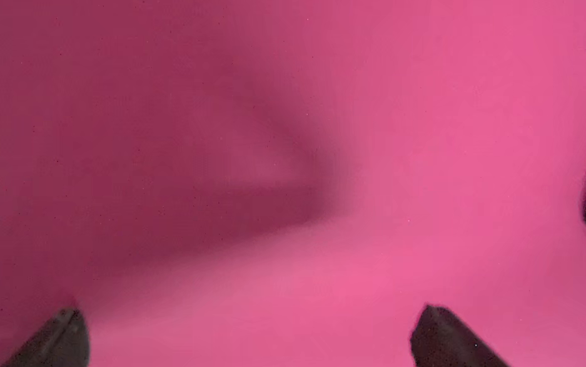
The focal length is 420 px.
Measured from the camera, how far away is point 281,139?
105mm

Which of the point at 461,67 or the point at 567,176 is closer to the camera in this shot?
the point at 461,67

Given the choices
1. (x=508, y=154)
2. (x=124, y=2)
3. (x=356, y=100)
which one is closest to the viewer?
(x=124, y=2)

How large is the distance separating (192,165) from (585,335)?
186mm

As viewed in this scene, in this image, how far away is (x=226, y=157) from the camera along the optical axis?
10.0 cm

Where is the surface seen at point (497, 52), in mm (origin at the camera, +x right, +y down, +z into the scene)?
(56, -34, 119)

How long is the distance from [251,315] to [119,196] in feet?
0.16

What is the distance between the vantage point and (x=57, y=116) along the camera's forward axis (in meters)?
0.08

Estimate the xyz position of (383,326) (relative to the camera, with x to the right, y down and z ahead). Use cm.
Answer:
(2.7, 4.0, 14.5)

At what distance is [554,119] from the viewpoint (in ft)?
0.46

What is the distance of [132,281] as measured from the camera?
10.1 cm

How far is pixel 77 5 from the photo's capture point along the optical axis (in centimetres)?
7.3

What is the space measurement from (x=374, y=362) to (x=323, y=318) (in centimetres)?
2.8

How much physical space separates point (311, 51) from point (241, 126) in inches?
0.93

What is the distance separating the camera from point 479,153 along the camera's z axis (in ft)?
0.43

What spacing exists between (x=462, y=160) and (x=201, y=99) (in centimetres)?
8.0

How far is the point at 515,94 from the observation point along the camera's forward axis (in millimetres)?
128

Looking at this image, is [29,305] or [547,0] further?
[547,0]

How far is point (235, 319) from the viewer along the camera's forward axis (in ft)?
0.39

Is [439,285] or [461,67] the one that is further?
[439,285]

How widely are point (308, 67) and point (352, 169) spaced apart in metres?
0.03

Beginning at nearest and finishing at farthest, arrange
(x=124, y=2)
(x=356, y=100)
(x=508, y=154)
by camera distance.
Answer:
(x=124, y=2) → (x=356, y=100) → (x=508, y=154)

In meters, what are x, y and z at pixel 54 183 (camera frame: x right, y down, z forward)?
(-0.050, 0.000, 0.084)
